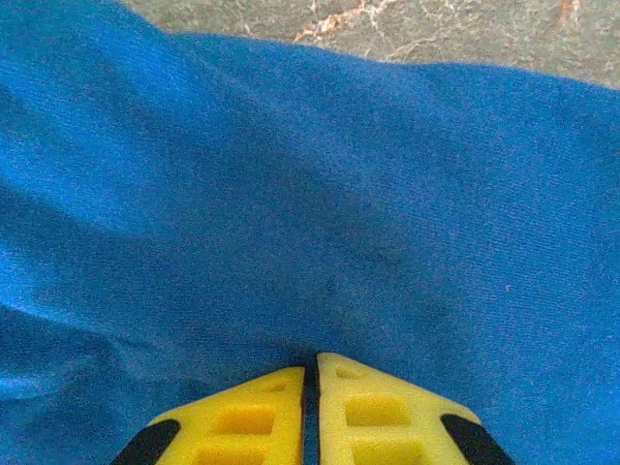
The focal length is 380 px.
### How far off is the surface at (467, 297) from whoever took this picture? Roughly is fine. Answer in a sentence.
The surface at (467, 297) lies at roughly 9 centimetres from the camera.

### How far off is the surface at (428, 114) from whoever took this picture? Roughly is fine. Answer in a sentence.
The surface at (428, 114) lies at roughly 8 centimetres from the camera.

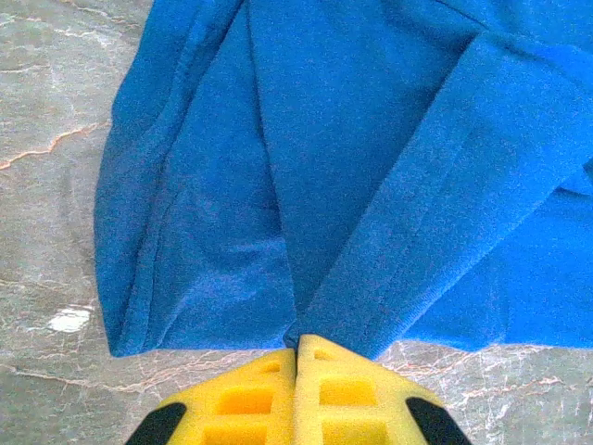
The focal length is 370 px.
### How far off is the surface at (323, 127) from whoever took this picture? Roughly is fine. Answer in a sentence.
The surface at (323, 127) lies at roughly 16 centimetres from the camera.

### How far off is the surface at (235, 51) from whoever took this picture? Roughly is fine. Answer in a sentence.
The surface at (235, 51) lies at roughly 16 centimetres from the camera.

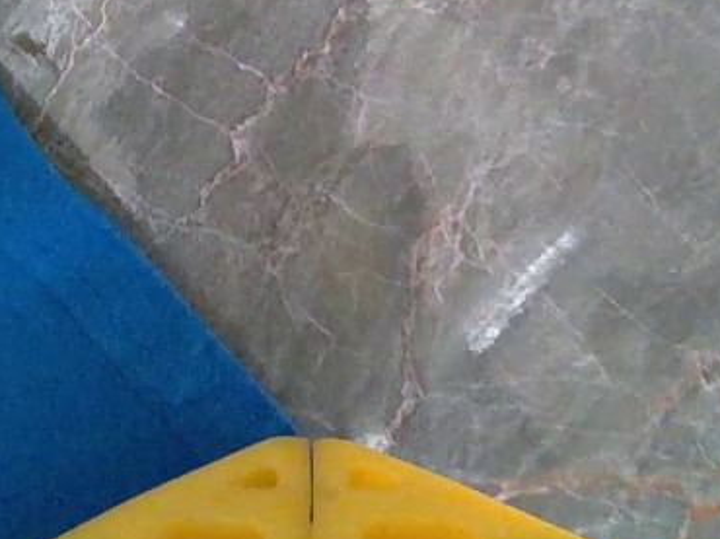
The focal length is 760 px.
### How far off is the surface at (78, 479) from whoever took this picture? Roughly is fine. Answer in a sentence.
The surface at (78, 479) lies at roughly 14 centimetres from the camera.

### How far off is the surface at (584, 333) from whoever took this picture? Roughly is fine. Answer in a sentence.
The surface at (584, 333) lies at roughly 15 centimetres from the camera.

